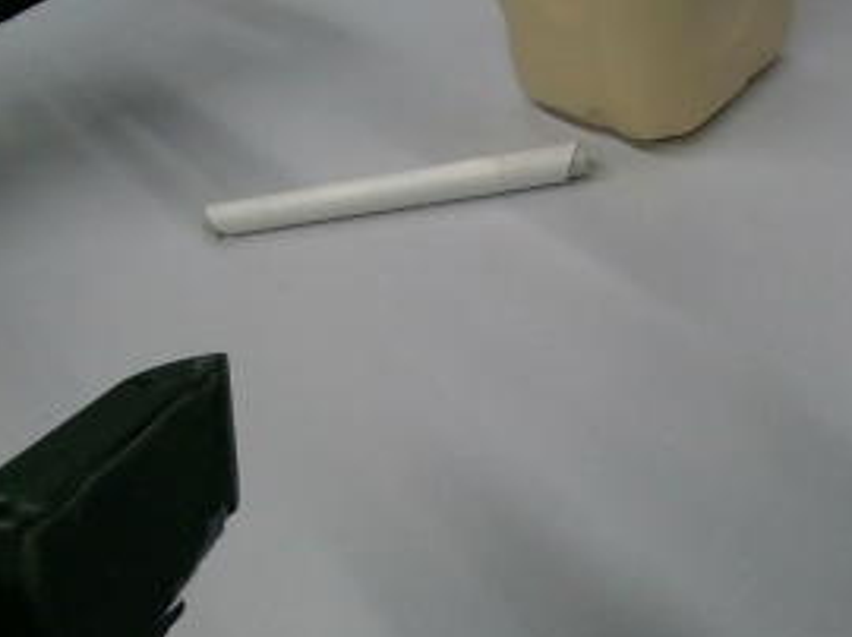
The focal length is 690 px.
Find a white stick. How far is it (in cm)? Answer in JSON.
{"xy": [534, 168], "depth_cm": 23.0}
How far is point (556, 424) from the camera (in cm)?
17.9
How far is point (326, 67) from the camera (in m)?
0.327
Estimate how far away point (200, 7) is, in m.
0.412
